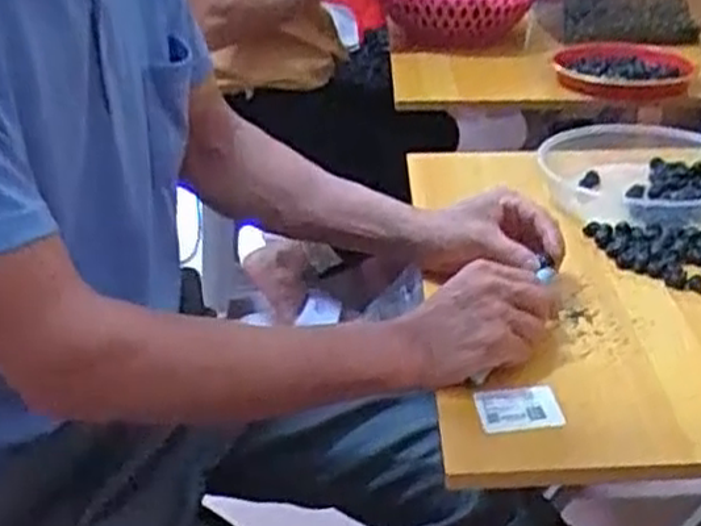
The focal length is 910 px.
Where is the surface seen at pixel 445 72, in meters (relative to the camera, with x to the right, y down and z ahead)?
(0.169, -0.336, 1.637)

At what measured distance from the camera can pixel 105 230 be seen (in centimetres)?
87.6

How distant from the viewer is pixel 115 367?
0.612 m

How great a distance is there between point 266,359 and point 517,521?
1.056 ft

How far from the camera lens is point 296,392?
647mm

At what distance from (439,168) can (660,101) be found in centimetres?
45.4

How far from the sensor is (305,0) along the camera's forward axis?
1.462 metres

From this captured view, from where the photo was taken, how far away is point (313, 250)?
1657 mm

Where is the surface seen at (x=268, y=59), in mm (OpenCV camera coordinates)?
(-130, -329, 1536)

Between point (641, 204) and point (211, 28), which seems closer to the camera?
point (641, 204)

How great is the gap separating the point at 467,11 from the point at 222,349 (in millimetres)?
1104

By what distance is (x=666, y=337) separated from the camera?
740 mm

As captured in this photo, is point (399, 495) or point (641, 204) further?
point (641, 204)

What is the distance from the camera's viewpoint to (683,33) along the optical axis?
1628mm

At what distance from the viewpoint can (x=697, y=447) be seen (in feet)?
1.999

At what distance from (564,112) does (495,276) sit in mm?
762

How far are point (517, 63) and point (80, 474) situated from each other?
109.4cm

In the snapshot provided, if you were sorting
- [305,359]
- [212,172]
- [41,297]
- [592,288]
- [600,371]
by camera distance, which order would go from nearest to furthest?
[41,297] < [305,359] < [600,371] < [592,288] < [212,172]

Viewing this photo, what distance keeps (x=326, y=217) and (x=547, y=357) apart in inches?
10.10

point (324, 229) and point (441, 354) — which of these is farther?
point (324, 229)

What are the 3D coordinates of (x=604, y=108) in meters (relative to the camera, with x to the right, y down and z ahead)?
(0.389, -0.237, 1.388)

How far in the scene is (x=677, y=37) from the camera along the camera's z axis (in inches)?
64.04

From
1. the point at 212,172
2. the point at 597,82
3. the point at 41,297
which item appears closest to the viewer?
the point at 41,297
